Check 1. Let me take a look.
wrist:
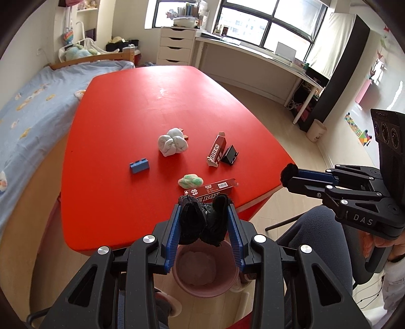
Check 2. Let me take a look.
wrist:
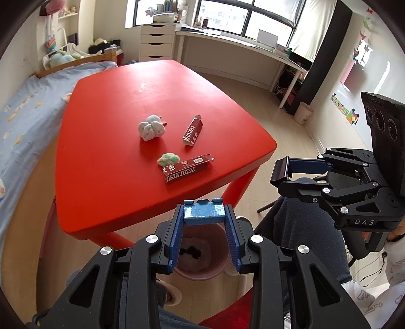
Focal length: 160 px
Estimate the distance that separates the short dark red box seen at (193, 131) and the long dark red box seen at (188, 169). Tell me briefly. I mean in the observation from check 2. Around 9.8 centimetres, point to point.
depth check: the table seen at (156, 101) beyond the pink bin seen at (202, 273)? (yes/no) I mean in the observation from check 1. No.
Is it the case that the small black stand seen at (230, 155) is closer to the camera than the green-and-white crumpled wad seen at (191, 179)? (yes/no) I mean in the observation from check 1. No.
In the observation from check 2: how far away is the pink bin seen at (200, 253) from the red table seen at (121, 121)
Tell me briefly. Somewhere around 56.7 centimetres.
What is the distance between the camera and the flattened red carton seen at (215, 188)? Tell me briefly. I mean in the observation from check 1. 24.8 centimetres or so.
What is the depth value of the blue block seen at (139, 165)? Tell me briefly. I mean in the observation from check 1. Around 24.9 centimetres.
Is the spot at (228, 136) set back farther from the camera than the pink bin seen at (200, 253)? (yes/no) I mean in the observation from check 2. No.
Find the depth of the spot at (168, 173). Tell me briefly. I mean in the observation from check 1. It's about 26.6 centimetres away.
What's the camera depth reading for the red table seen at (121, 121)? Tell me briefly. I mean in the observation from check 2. Approximately 32.5 centimetres.
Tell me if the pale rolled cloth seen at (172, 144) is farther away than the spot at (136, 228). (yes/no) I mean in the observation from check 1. Yes.
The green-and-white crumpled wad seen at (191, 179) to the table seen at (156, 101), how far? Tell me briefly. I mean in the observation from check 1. Approximately 29.5 centimetres.
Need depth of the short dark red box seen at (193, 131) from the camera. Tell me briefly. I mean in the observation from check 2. Looks like 31.9 centimetres.
